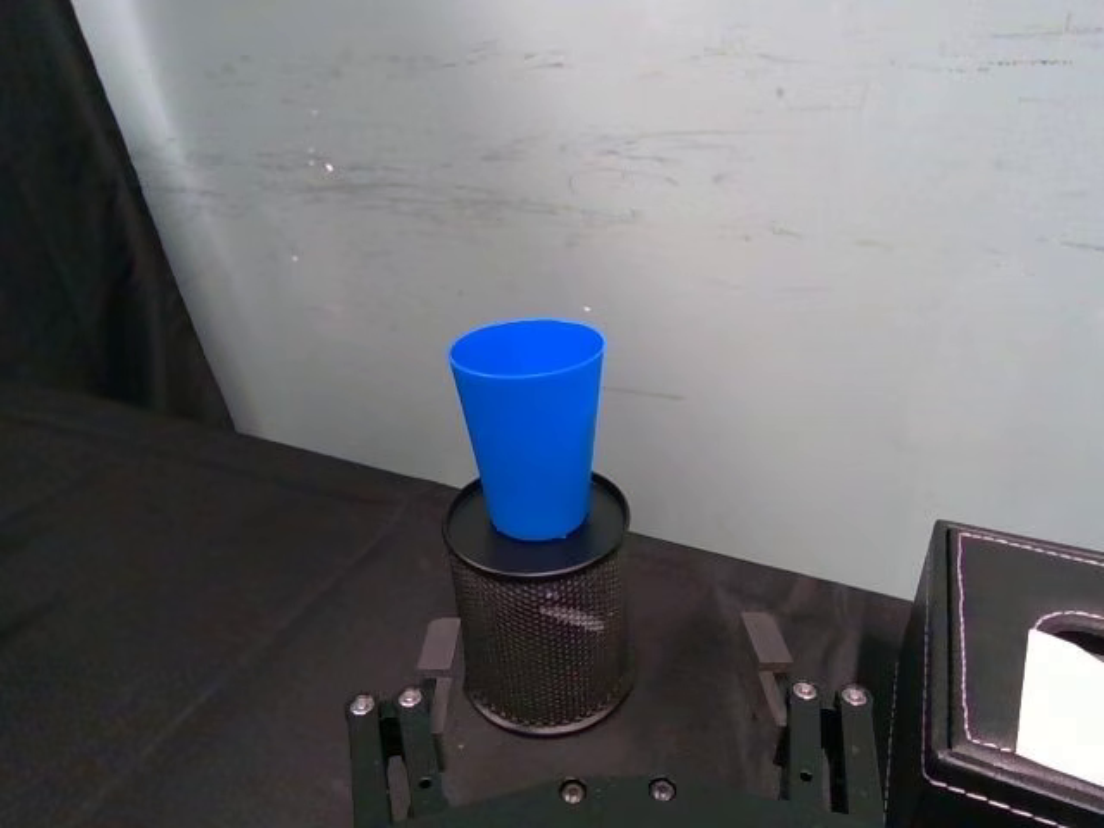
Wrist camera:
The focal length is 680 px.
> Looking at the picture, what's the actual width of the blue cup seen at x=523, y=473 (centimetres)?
5.0 cm.
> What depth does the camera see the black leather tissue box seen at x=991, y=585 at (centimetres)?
25.5 cm.
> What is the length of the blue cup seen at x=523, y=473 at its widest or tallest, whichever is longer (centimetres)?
9.6 cm.
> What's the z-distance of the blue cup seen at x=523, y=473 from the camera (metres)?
0.271 m.
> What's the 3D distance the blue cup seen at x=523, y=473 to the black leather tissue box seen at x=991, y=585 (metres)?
0.183 m.
